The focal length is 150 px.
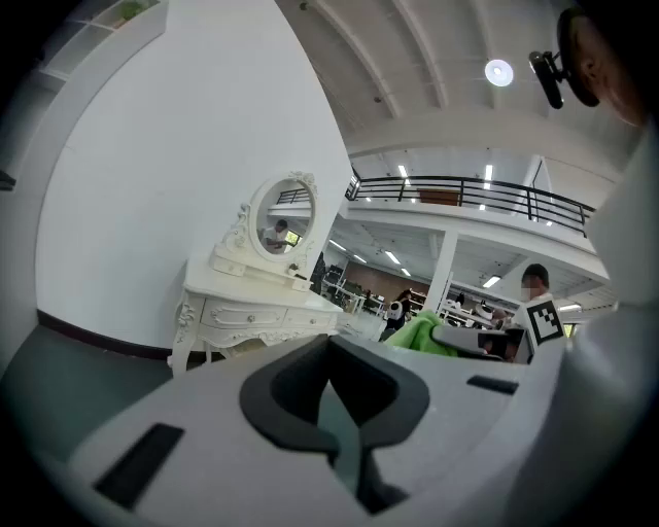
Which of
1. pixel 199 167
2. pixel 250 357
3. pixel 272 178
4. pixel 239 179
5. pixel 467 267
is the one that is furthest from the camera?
pixel 467 267

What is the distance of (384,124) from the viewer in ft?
13.59

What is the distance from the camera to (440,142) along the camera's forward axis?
10.476 feet

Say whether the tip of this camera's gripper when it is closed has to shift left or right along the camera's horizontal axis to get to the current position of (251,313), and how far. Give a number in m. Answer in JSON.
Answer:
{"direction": "left", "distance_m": 0.378}

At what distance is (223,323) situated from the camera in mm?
576

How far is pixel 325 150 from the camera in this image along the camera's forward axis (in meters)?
1.26

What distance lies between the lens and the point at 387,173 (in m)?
5.22

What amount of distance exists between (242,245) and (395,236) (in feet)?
14.43

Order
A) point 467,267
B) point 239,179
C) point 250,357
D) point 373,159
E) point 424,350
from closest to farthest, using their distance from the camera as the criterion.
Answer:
point 250,357 → point 424,350 → point 239,179 → point 467,267 → point 373,159

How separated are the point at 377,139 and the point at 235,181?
5.38m

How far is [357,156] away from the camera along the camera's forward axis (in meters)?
4.82

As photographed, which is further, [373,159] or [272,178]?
[373,159]

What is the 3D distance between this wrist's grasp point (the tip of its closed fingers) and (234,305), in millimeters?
657

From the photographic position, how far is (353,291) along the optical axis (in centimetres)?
610.6

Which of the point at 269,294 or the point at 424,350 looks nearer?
the point at 424,350

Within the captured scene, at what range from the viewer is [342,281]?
6323 millimetres

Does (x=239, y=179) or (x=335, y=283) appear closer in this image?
(x=239, y=179)

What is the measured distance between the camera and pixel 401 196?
353.0cm

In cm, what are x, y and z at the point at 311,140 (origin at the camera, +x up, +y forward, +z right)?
(102.4, 112.5, -16.0)

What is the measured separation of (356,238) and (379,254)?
1.13 meters

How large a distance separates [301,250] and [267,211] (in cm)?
41.1

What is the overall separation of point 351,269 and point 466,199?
475.4cm

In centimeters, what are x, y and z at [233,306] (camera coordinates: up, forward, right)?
(-19.8, 59.0, -41.7)

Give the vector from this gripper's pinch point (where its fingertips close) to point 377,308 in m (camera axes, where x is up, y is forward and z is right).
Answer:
(-1.988, 6.151, 1.990)

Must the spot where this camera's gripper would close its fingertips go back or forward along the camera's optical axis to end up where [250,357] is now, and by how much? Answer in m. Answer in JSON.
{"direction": "back", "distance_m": 0.039}

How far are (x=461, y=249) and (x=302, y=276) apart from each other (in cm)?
381.8

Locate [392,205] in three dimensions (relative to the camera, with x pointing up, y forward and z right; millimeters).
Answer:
(1340, 3507, 1522)
